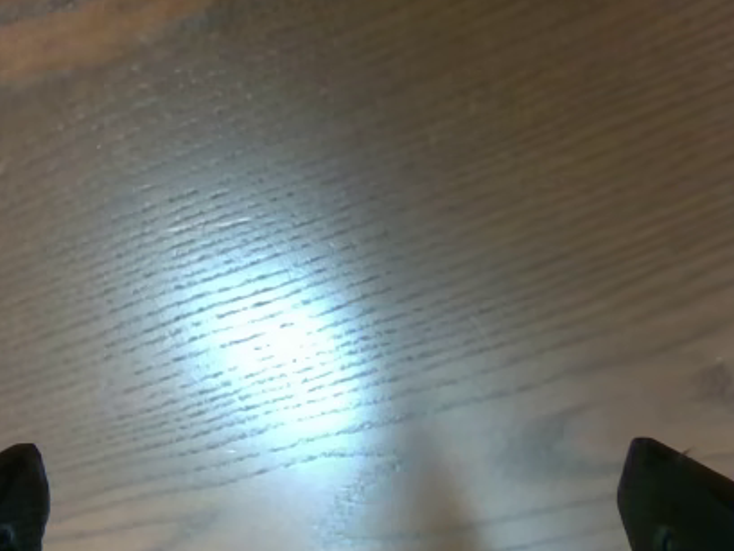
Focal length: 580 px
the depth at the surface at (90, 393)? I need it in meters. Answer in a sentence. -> Seen from the camera, the surface at (90, 393) lies at a depth of 0.215 meters.
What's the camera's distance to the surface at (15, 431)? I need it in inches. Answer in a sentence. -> The range from the camera to the surface at (15, 431) is 8.6 inches.
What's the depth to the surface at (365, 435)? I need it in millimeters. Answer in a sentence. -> The surface at (365, 435) has a depth from the camera of 236 millimeters.
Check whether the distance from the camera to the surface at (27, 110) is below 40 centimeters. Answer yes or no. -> yes
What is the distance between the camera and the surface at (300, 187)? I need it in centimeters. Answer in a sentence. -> Along the camera's viewing axis, the surface at (300, 187) is 18.9 centimeters out.
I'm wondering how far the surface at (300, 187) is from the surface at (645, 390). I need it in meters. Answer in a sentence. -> The estimated distance from the surface at (300, 187) to the surface at (645, 390) is 0.160 meters.
